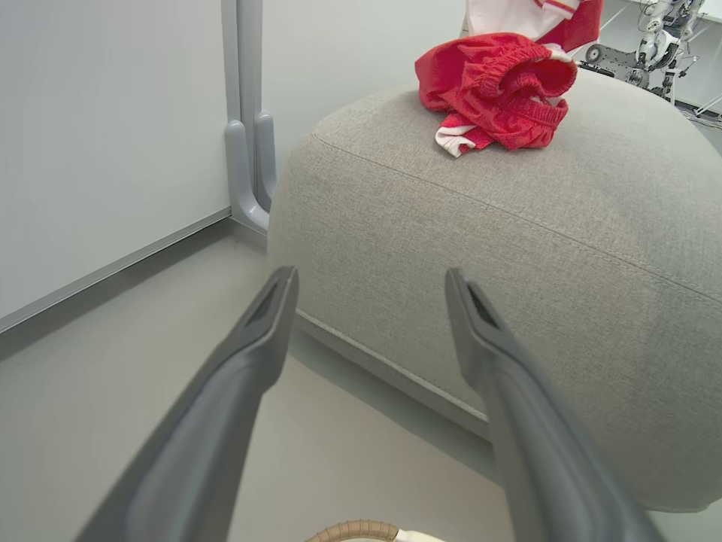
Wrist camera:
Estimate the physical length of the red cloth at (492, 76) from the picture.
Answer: Roughly 6.1 inches.
